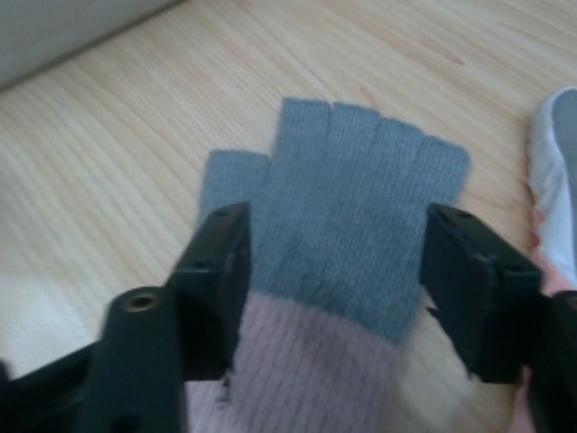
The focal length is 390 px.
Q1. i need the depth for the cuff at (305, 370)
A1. 13.1 cm.

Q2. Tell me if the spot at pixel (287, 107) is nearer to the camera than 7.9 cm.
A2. No.

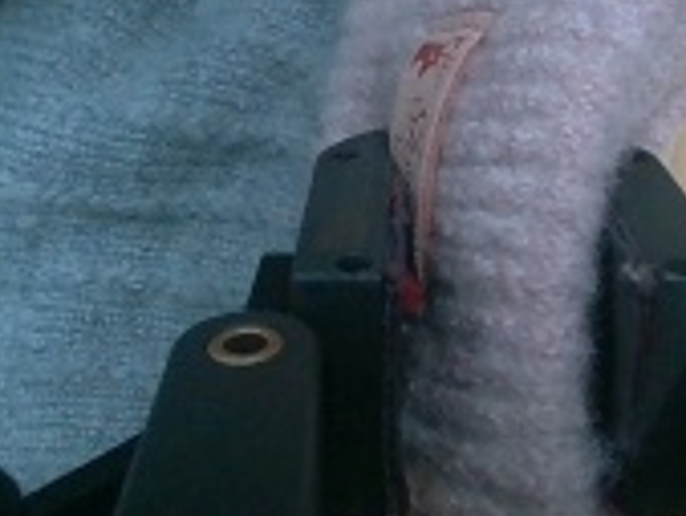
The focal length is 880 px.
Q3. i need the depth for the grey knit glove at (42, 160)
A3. 12.3 cm.

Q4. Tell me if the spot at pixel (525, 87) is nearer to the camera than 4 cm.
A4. No.

